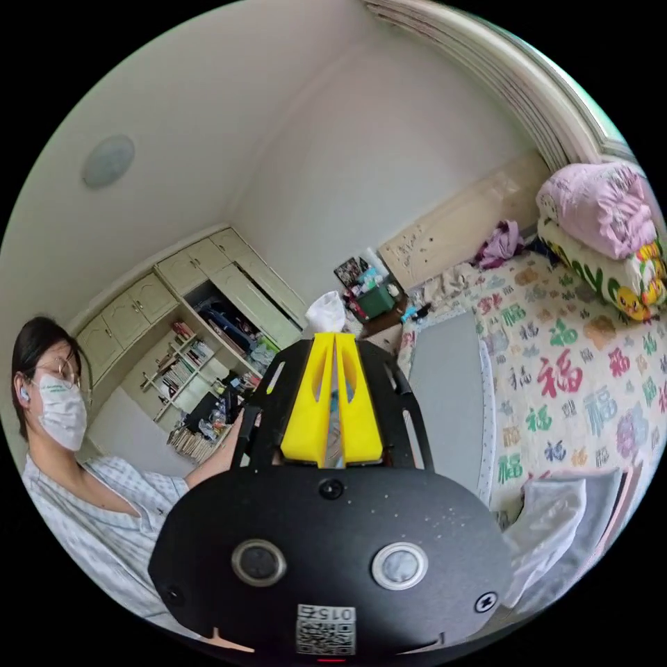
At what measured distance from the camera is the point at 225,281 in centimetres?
258.7

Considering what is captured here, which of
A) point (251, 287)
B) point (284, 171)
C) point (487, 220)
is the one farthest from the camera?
point (251, 287)

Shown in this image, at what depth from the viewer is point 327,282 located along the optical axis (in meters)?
2.932

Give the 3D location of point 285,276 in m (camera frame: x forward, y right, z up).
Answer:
(3.143, -0.812, 1.065)

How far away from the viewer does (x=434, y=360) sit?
1303 mm

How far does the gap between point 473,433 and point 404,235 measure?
2163mm

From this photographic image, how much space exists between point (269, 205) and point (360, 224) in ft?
4.574

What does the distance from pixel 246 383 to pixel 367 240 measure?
2.560 meters

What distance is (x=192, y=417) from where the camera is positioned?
2.137 meters

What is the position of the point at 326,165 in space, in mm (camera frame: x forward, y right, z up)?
(1821, -94, 2110)

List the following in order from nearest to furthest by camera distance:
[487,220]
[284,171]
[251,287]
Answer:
[487,220] → [284,171] → [251,287]

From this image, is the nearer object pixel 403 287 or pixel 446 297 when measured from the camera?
pixel 446 297

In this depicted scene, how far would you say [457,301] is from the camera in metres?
1.562

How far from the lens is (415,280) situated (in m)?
2.199

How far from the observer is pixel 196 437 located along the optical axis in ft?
6.188

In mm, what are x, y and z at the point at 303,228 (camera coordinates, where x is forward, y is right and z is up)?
(2486, -423, 1568)

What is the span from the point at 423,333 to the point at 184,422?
10.274 feet

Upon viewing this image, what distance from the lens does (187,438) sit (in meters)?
1.812

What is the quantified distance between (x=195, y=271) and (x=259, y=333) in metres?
1.342

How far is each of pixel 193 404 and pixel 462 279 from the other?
370.8cm

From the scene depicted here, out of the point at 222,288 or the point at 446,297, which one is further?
the point at 222,288

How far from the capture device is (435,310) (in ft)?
5.688

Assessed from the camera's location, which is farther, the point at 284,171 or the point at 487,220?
the point at 284,171
